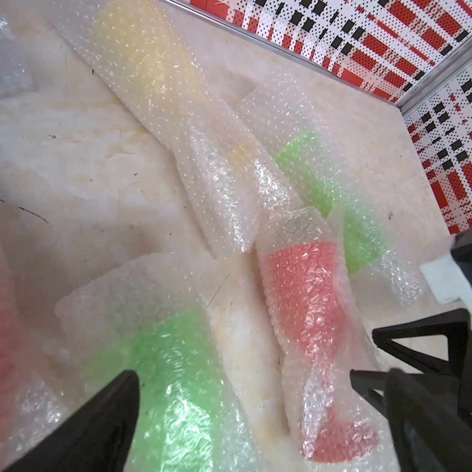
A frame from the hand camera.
From the end effector fingertips to the green goblet at pixel 165,359 it is 91 mm.
